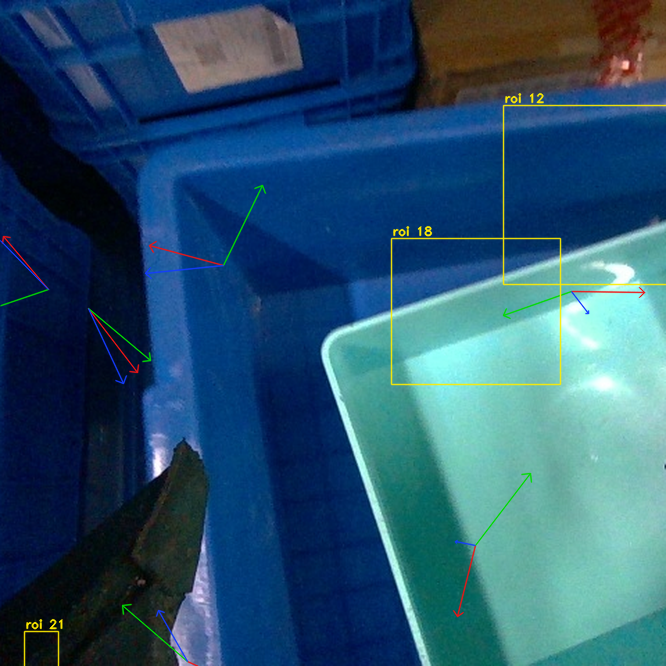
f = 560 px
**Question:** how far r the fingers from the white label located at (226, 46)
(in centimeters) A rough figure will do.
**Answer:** 41 centimetres

